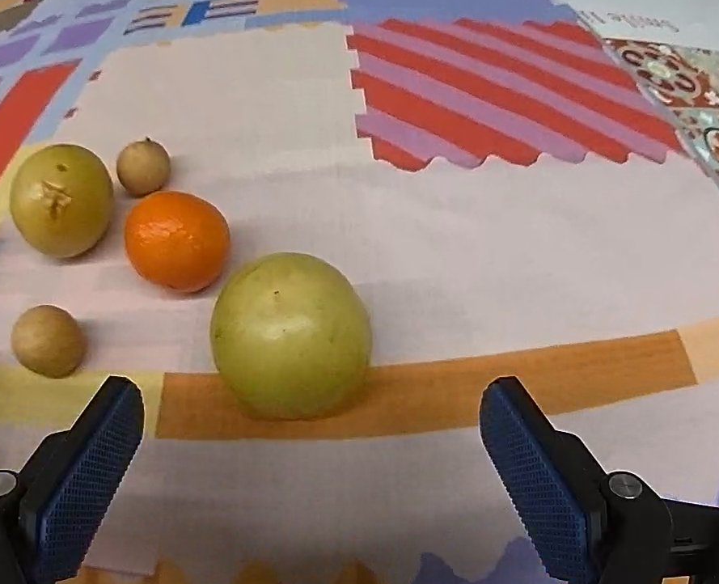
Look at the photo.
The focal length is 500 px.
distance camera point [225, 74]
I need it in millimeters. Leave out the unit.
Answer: 288
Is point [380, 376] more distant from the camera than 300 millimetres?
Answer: no
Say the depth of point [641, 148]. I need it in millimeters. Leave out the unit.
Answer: 236
